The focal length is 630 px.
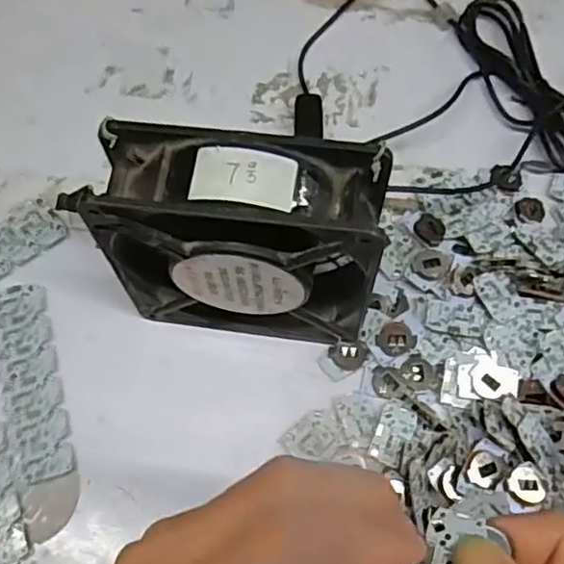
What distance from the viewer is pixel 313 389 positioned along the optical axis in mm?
331

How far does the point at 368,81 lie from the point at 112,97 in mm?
164

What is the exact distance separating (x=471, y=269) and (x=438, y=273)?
0.019 metres

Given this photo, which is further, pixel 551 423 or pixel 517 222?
pixel 517 222

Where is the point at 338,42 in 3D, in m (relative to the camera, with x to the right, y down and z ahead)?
(0.037, -0.154, 0.434)

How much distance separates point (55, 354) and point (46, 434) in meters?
0.045

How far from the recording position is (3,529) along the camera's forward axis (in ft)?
0.958

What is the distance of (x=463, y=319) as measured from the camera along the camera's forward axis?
0.338 m

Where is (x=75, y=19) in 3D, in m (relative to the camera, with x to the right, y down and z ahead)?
(-0.141, -0.175, 0.446)

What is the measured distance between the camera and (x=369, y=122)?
411mm

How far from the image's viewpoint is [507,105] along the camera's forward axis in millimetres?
413

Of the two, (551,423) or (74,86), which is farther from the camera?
(74,86)

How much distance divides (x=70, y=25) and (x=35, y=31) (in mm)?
24

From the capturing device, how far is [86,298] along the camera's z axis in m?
0.347

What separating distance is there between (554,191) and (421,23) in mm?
148

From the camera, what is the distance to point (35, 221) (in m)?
0.366

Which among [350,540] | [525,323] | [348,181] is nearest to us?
[350,540]

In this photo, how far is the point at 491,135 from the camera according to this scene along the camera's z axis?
1.336 ft

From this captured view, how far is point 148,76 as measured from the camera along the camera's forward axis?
0.419m

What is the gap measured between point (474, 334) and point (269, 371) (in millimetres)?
111

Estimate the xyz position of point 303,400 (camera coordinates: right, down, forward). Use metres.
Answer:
(0.011, 0.065, 0.328)

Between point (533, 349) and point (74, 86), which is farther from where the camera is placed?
point (74, 86)

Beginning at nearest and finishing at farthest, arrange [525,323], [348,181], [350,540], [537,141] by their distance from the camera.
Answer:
[350,540]
[348,181]
[525,323]
[537,141]
